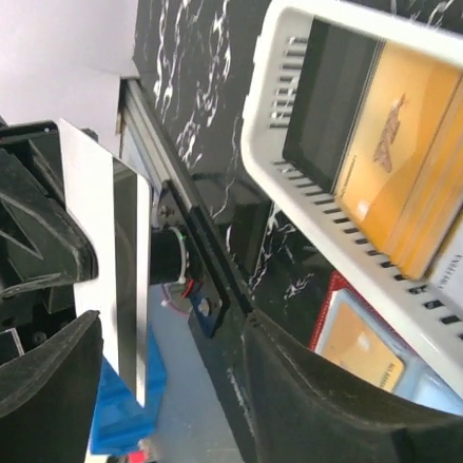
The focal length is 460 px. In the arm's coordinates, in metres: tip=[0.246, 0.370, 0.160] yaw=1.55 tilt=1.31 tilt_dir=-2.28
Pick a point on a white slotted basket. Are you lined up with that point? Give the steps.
White slotted basket: at (429, 327)
Going straight down, the gripper lands at: (172, 316)
Offset right in the image ~ 0.002 m
Offset up in the image ~ -0.019 m
Image right, in the arm's axes = (cos(yaw), sin(yaw)) = (cos(1.55), sin(1.55)) = (0.021, 1.000)
Image up, in the arm's axes = (-sin(yaw), cos(yaw)) = (-1.000, 0.021)
Move = offset right * image right + offset up * image up = 0.002 * (0.021, 1.000) + (-0.019) * (-1.000, 0.021) = (0.019, 0.002) m
Goal = tip + move = (0.246, 0.370) + (0.019, 0.002) = (0.265, 0.372) m
Length of the move = sqrt(0.019**2 + 0.002**2) = 0.019 m
Lined up (within 0.02 m)? 0.019 < 0.02, so yes
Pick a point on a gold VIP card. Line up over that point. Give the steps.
Gold VIP card: at (432, 115)
Going straight down, the gripper lands at: (172, 316)
Offset right in the image ~ -0.012 m, ignoring height (the point only appears right of the landing spot because of the viewpoint)
Offset up in the image ~ 0.067 m
Image right, in the arm's axes = (cos(yaw), sin(yaw)) = (cos(1.55), sin(1.55)) = (0.021, 1.000)
Image up, in the arm's axes = (-sin(yaw), cos(yaw)) = (-1.000, 0.021)
Move = offset right * image right + offset up * image up = -0.012 * (0.021, 1.000) + 0.067 * (-1.000, 0.021) = (-0.067, -0.011) m
Goal = tip + move = (0.246, 0.370) + (-0.067, -0.011) = (0.179, 0.359) m
Length of the move = sqrt((-0.067)**2 + (-0.011)**2) = 0.068 m
Lined up to begin with (within 0.02 m)? 0.068 >= 0.02, so no
